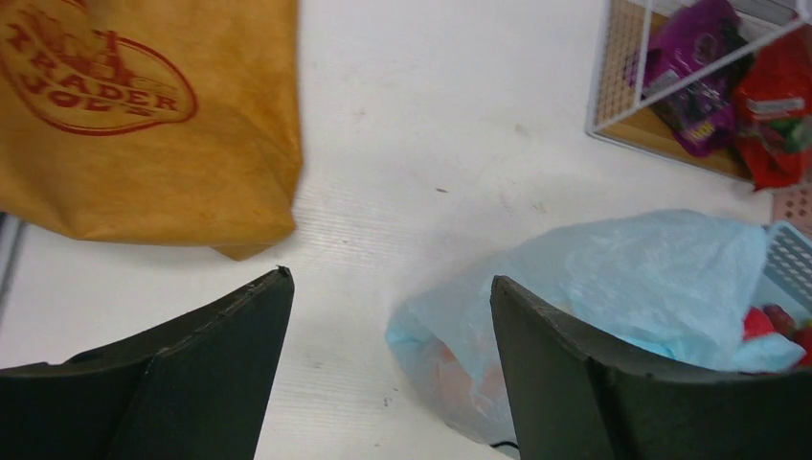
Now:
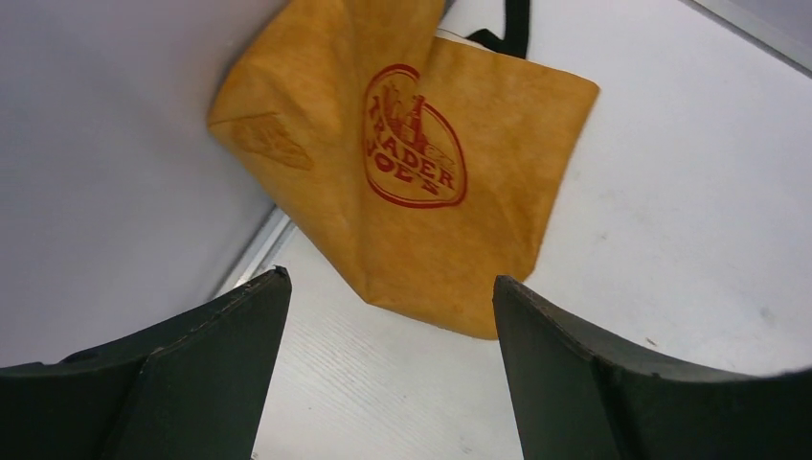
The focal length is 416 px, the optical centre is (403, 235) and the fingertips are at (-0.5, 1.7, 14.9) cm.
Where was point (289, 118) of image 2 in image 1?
out of view
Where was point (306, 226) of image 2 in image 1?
out of view
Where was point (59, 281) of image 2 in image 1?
out of view
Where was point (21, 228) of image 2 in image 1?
out of view
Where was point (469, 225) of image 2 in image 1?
[199, 135]
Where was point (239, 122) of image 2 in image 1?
out of view
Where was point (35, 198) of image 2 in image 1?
out of view
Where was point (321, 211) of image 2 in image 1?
out of view
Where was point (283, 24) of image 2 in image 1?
out of view
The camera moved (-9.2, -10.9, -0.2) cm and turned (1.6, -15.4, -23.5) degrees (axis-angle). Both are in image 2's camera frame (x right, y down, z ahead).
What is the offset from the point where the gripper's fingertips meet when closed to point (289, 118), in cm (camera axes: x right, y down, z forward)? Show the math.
Same point in image 1: out of view, so can't triangulate
Estimated depth: about 23.8 cm
Right of the camera = (x - centre x) * depth / focal length = (289 - 403) * 23.8 / 416 = -6.5 cm
Down from the camera = (y - centre y) * depth / focal length = (118 - 235) * 23.8 / 416 = -6.7 cm
Offset = (right, down, depth) - fingertips = (-6.5, -6.7, 23.8) - (-0.5, 1.7, 14.9) = (-6.0, -8.4, 8.9) cm
Is that point where the fingertips would close? no
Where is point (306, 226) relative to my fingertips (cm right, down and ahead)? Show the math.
Same point in image 1: out of view, so can't triangulate
Estimated depth: about 28.1 cm
Right of the camera = (x - centre x) * depth / focal length = (306 - 403) * 28.1 / 416 = -6.6 cm
Down from the camera = (y - centre y) * depth / focal length = (226 - 235) * 28.1 / 416 = -0.6 cm
Offset = (right, down, depth) - fingertips = (-6.6, -0.6, 28.1) - (-0.5, 1.7, 14.9) = (-6.1, -2.3, 13.2) cm
Is that point where the fingertips would close? no
